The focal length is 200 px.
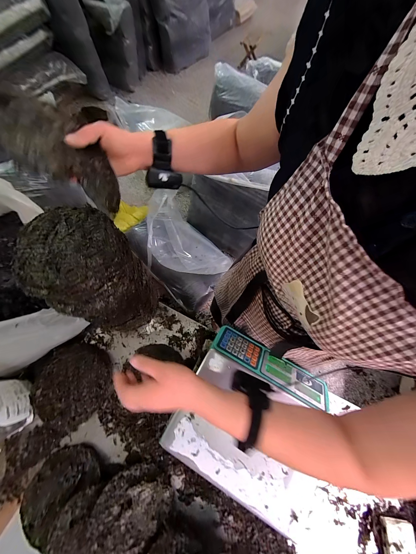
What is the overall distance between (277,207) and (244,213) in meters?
1.025

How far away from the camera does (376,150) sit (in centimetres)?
16.0

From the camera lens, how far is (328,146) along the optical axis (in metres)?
0.185

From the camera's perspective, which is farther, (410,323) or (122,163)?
(122,163)

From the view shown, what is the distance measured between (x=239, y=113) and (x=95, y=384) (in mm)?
1270

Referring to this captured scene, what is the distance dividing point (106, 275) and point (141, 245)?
3.158 ft

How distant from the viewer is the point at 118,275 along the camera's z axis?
430 millimetres

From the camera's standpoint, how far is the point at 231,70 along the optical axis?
1.047 m

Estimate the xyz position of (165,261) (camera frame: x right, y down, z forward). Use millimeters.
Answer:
(-259, -93, 1237)

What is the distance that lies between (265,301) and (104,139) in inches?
16.59

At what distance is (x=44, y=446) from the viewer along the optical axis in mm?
574

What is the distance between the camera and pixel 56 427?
1.804ft

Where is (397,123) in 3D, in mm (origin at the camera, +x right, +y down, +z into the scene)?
(137, -111, 146)

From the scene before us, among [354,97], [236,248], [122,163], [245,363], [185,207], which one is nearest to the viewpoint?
[354,97]

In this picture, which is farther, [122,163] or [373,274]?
[122,163]

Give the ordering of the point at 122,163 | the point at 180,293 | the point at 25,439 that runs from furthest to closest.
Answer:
the point at 180,293
the point at 25,439
the point at 122,163

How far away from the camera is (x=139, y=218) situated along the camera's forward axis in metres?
1.520

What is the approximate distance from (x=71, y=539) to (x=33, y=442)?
9.96 inches

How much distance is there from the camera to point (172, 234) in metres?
1.292

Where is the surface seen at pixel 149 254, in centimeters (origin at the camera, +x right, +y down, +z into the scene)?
(-35.7, -13.9, 124.5)

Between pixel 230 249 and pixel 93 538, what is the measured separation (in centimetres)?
131.0

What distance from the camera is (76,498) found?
500mm

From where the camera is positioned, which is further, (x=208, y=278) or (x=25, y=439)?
(x=208, y=278)
